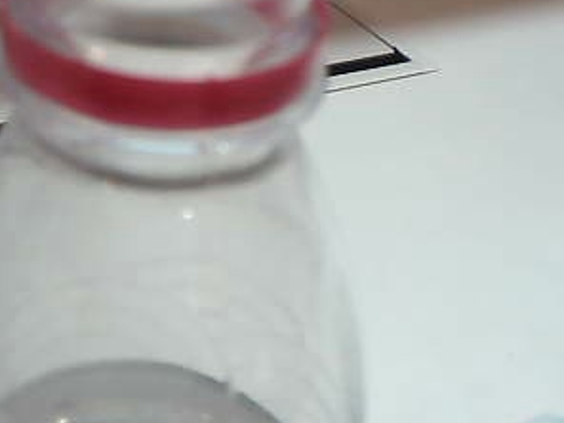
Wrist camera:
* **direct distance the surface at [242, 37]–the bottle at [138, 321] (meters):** 0.274
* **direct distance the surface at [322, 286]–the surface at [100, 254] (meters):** 0.099
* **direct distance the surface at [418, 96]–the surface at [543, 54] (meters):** 0.121
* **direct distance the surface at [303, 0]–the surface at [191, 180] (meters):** 0.247
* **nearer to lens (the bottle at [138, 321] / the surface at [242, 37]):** bottle at [138, 321]
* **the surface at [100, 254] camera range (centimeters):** 37.6
